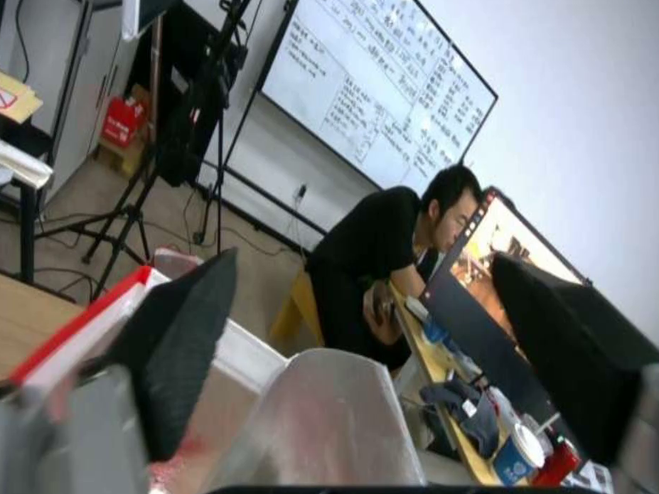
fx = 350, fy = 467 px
Operator: Of the spot at (x=21, y=330) and the spot at (x=601, y=87), which lies nearer to the camera?
Robot: The spot at (x=21, y=330)
Operator: Is the spot at (x=640, y=234) nearer the camera than the spot at (x=247, y=234), or is it the reverse?
Robot: The spot at (x=247, y=234)
Operator: For the spot at (x=514, y=179) and the spot at (x=361, y=49), whose distance to the camera is larger?
Robot: The spot at (x=514, y=179)
Operator: Guess how far the spot at (x=411, y=170) is from the lens. Roughly is fine.
Robot: About 2.5 m
